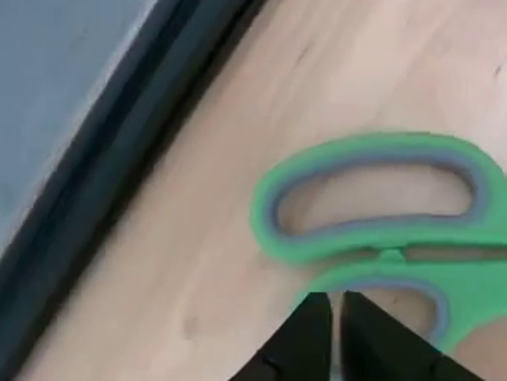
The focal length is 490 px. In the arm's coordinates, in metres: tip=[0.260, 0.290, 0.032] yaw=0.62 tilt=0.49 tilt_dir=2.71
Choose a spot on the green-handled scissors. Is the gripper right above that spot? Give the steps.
Green-handled scissors: pixel (408, 241)
Spot straight below the gripper: (358, 303)
Gap right in the picture ≈ 0.016 m
Gap up in the picture ≈ 0.018 m
Picture right, in the arm's axes = (cos(yaw), sin(yaw)) = (cos(0.62), sin(0.62)) = (0.814, 0.581)
Picture up, in the arm's axes = (-sin(yaw), cos(yaw)) = (-0.581, 0.814)
Move = gap right × picture right + gap up × picture up = 0.016 × (0.814, 0.581) + 0.018 × (-0.581, 0.814) = (0.003, 0.024) m
Target = tip + move = (0.260, 0.290) + (0.003, 0.024) = (0.263, 0.314) m
Length of the move = √(0.003² + 0.024²) = 0.024 m
Lined up (within 0.02 m)? 0.024 ≥ 0.02, so no
